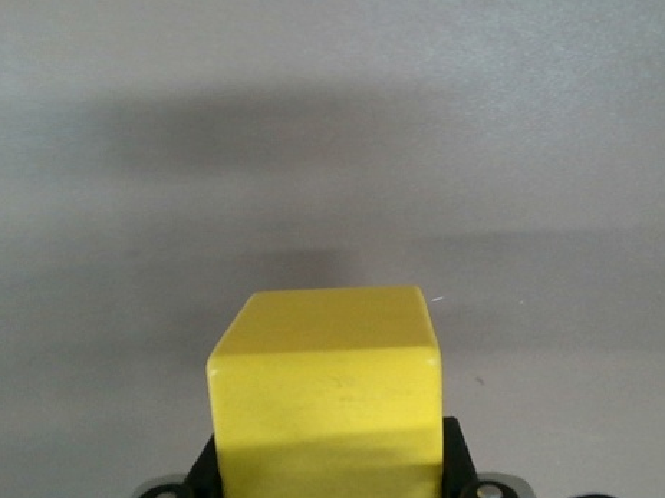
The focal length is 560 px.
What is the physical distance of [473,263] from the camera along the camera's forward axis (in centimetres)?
22.5

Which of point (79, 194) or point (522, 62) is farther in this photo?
point (79, 194)

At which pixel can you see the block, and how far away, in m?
(328, 418), 0.118 m

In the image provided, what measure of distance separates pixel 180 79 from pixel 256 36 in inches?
1.34

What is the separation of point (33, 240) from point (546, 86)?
0.709 ft

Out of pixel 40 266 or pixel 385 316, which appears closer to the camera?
pixel 385 316

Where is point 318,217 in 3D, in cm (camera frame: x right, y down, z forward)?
(-0.5, -1.3, 22.6)

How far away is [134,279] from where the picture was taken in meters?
0.241

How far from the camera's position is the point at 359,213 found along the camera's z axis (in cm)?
22.4

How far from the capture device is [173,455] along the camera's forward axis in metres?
0.261

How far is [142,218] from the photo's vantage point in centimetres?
23.3

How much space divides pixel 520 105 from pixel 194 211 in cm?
13.6

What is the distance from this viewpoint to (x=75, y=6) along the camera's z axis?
214mm

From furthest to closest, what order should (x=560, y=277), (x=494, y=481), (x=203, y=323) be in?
(x=203, y=323) → (x=560, y=277) → (x=494, y=481)

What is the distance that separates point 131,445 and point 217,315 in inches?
3.07

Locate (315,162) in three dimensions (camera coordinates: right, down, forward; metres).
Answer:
(-0.006, -0.034, 0.220)

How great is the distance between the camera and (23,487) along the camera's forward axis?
27.3cm

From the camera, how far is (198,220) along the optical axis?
231 millimetres
